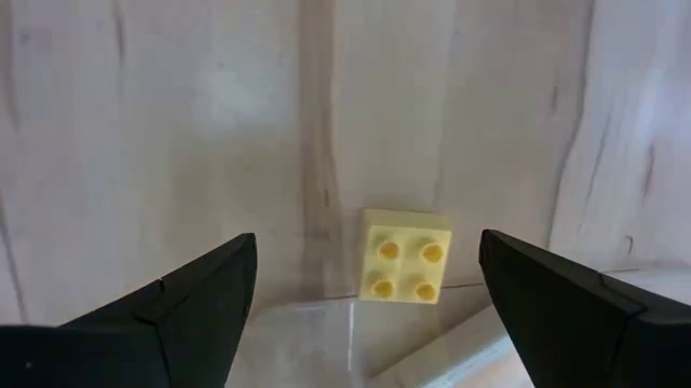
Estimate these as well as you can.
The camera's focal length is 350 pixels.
[request] What gripper opening do I need for the small yellow brick?
[reply] I'd estimate 35 millimetres.
